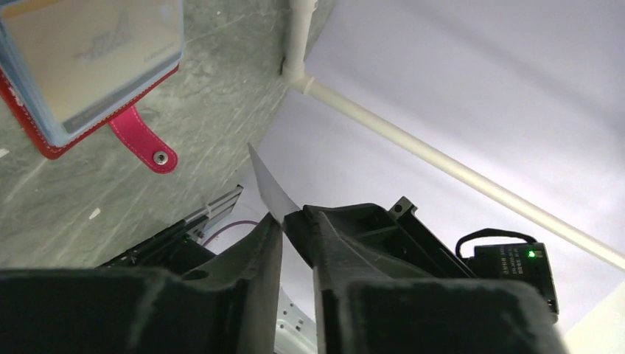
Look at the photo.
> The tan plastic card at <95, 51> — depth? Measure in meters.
0.144 meters
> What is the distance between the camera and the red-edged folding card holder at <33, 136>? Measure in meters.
0.153 meters
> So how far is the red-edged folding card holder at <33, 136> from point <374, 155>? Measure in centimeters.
60.3 centimeters
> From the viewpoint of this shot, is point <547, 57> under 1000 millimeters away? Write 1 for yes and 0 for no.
1
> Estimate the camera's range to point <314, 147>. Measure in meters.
0.701 meters
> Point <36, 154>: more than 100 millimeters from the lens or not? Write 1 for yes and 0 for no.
1
